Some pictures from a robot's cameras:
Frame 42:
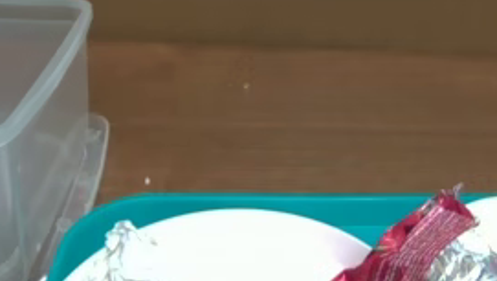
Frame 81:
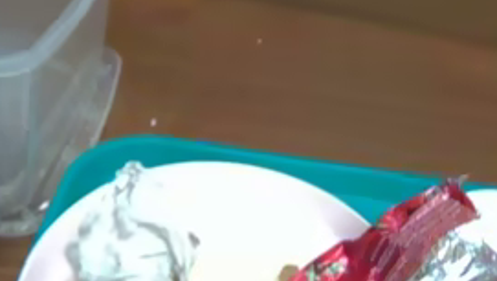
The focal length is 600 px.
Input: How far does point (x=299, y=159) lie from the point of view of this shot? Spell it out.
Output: thirty-eight centimetres
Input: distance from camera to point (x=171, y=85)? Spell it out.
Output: forty-five centimetres
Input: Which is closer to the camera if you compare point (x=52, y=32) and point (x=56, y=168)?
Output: point (x=52, y=32)
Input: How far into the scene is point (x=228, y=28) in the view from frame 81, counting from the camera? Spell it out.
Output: fifty-four centimetres
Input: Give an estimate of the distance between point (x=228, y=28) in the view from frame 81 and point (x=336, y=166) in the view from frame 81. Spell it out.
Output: twenty-one centimetres
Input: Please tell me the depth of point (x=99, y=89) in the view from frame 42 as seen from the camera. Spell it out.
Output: fifty-two centimetres
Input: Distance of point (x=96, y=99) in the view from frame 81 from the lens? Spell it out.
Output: forty-one centimetres
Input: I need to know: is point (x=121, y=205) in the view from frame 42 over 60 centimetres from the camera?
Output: no
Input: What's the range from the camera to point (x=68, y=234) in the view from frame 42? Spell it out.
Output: thirty-four centimetres
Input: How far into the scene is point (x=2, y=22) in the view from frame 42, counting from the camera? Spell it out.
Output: forty-one centimetres
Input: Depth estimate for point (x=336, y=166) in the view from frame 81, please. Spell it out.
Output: thirty-eight centimetres
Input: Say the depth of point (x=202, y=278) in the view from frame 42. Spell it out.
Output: thirty-two centimetres
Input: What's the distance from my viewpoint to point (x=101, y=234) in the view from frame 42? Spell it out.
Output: thirty-five centimetres
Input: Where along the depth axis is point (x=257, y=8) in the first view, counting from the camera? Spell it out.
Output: sixty centimetres
